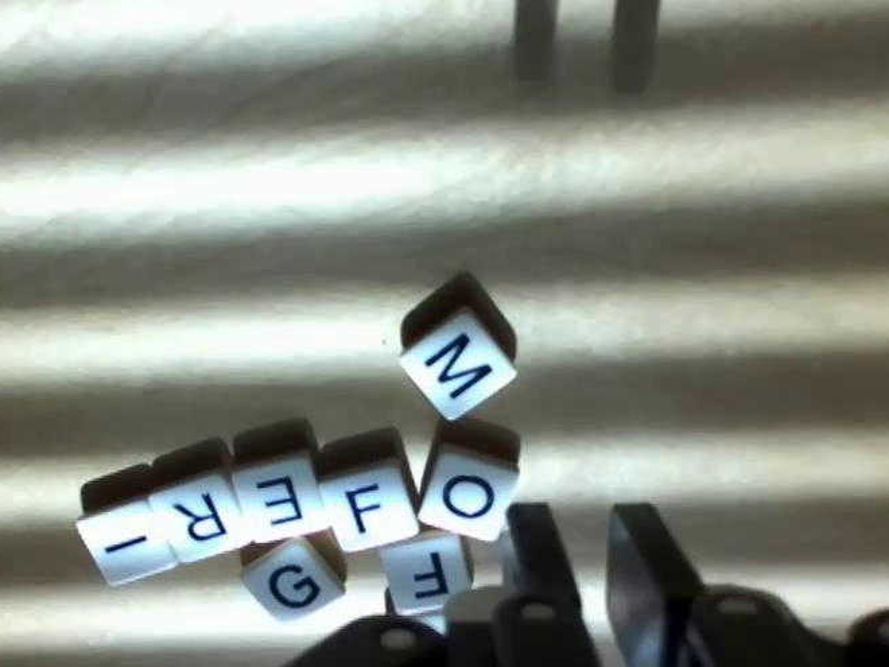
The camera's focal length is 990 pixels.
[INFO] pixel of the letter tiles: (367, 507)
